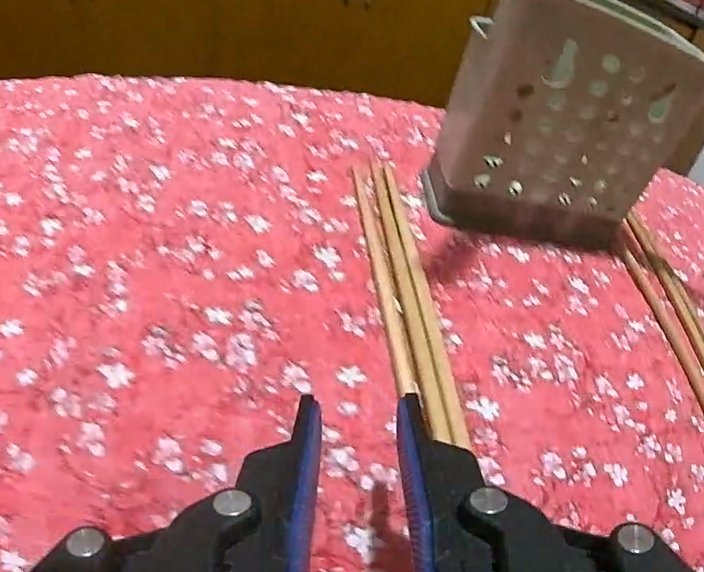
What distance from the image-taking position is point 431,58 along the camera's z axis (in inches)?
52.10

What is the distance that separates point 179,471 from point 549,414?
0.500 feet

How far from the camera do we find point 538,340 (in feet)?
0.736

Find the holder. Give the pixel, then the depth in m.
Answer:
[567, 125], 0.224 m

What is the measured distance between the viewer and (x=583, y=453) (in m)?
0.185

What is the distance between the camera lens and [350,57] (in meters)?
1.300

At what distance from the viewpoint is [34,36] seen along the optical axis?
41.57 inches

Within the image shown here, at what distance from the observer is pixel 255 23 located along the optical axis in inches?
46.53

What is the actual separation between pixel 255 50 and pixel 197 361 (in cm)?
128.8

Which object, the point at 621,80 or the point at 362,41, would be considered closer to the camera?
the point at 621,80

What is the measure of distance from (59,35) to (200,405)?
4.678 ft

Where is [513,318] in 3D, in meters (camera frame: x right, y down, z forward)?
(0.080, 0.016, 0.231)

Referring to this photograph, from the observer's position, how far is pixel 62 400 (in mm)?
156

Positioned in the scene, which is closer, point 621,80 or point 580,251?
point 621,80

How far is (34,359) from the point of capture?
16.4cm

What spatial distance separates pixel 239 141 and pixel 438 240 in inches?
5.49

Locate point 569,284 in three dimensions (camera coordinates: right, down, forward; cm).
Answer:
(12.5, -0.1, 26.1)

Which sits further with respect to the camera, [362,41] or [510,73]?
[362,41]
